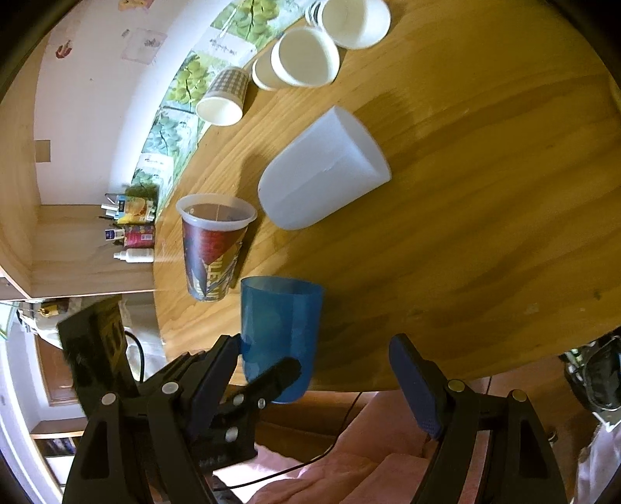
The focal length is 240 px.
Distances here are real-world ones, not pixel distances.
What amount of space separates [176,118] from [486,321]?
618mm

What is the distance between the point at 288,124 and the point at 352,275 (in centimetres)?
18.0

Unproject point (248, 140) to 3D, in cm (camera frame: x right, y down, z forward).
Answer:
(-8.7, -17.7, 27.2)

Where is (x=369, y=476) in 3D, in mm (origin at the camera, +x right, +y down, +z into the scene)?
(62, 229, 193)

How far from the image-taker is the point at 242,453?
8.6cm

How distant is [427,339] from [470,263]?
0.192ft

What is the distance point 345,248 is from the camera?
0.188 m

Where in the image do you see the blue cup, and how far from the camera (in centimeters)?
(280,336), 15.8 centimeters

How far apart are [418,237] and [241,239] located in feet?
0.575

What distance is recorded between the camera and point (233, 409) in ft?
0.352

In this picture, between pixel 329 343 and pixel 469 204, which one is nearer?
pixel 469 204

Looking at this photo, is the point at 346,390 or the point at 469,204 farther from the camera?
the point at 346,390

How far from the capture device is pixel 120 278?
21.24 inches

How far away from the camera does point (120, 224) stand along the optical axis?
20.42 inches

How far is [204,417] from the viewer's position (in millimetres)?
71

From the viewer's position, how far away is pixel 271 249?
0.801ft

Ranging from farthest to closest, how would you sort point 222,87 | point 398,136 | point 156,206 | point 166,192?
1. point 156,206
2. point 166,192
3. point 222,87
4. point 398,136

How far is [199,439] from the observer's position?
86 millimetres
